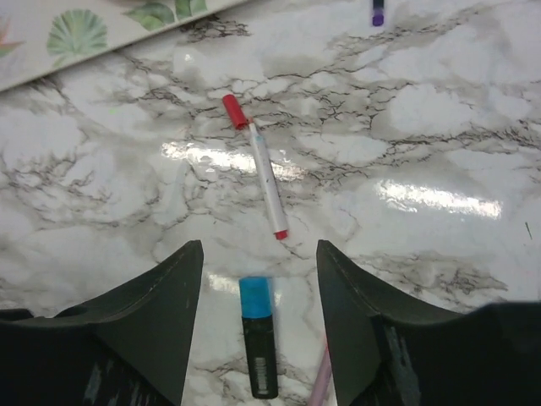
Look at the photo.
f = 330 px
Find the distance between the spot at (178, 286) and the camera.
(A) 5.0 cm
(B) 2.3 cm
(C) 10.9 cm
(C) 10.9 cm
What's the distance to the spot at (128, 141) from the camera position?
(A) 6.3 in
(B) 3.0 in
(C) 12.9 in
(C) 12.9 in
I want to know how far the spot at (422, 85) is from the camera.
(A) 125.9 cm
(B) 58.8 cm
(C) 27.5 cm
(C) 27.5 cm
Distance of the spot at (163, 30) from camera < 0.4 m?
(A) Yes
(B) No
(A) Yes
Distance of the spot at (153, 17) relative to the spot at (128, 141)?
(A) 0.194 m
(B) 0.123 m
(B) 0.123 m
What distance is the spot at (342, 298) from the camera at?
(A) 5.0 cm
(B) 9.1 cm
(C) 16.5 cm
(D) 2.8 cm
(B) 9.1 cm
